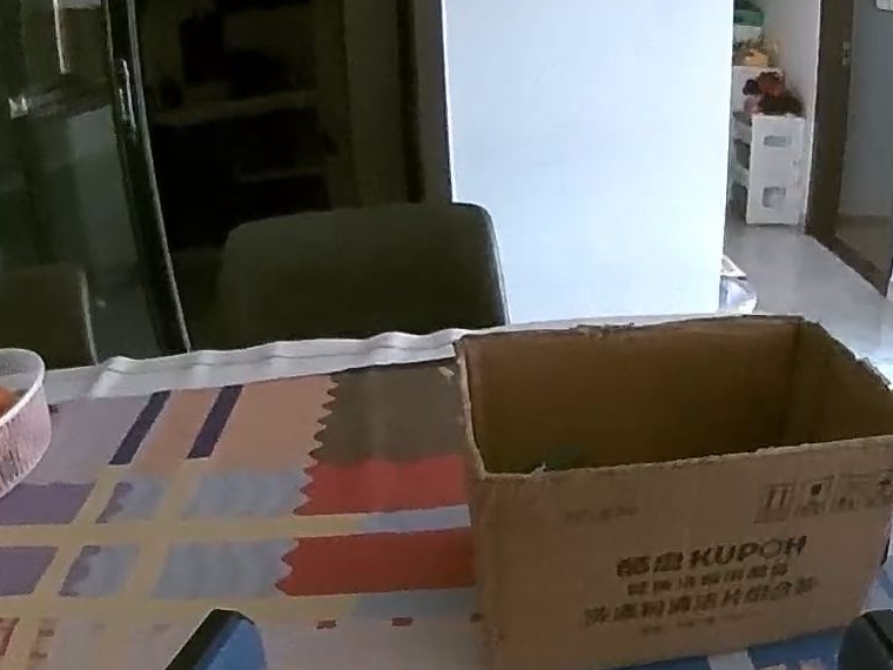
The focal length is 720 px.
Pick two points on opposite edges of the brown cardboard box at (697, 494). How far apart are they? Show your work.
Real span: about 20.4 cm
Edges: (683, 321), (710, 652)
Span in the image = sqrt((710 - 683)^2 + (652 - 321)^2) = 332 px
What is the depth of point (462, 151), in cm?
142.7
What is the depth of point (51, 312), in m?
0.792
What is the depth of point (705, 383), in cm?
47.1
